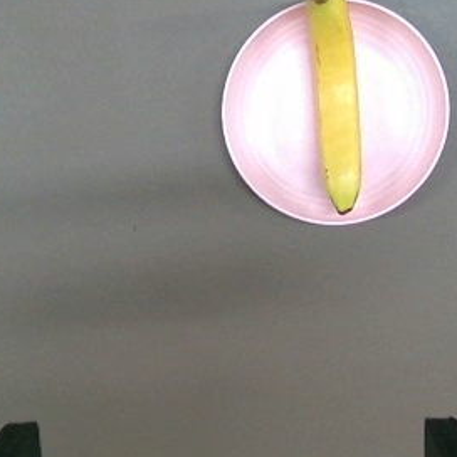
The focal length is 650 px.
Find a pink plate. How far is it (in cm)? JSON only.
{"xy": [269, 116], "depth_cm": 58.1}
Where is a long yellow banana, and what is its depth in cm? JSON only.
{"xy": [326, 5], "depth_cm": 50.1}
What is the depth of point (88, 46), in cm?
59.0
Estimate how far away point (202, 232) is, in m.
0.61
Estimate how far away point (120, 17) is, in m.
0.58
